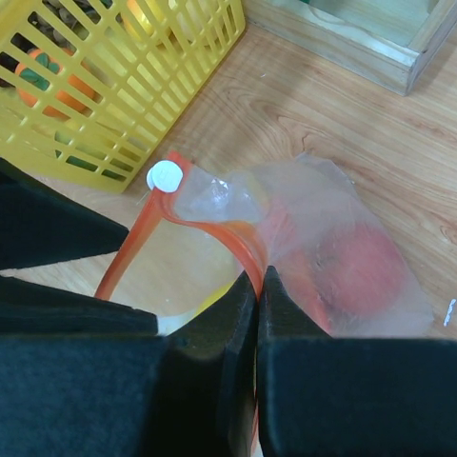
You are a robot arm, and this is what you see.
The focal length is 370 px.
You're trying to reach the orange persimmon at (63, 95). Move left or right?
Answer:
Left.
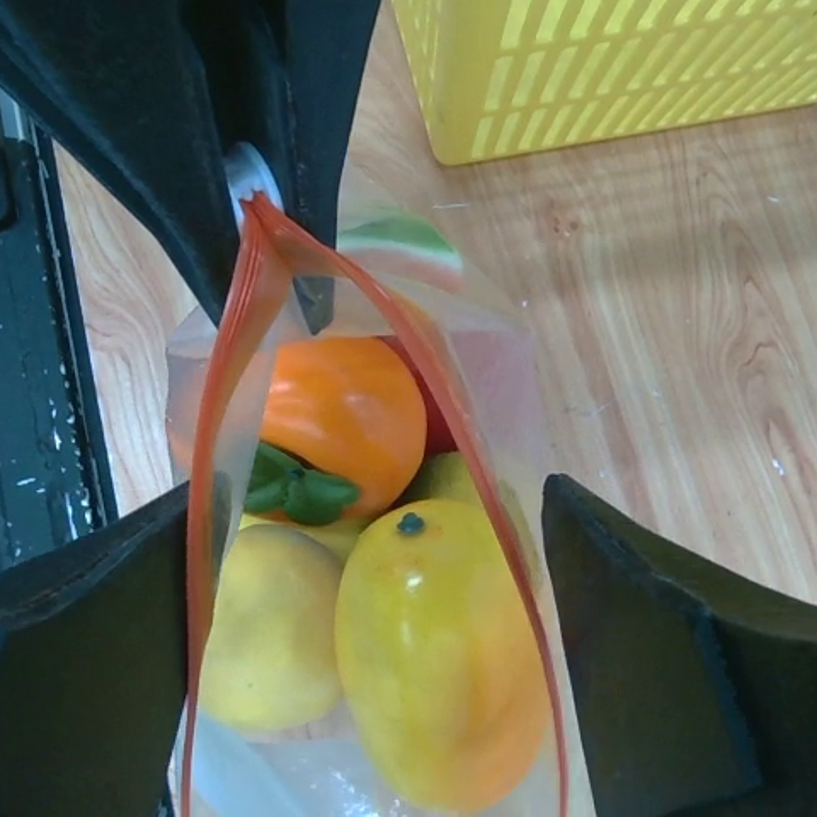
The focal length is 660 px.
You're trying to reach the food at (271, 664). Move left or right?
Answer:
Left.
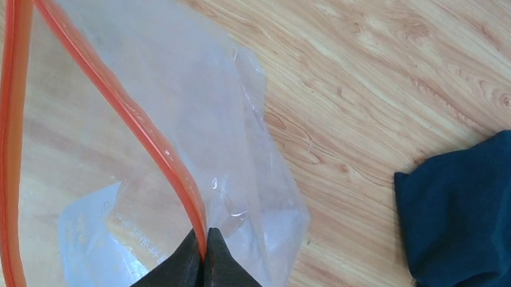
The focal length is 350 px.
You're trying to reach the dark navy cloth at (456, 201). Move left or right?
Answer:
Right.
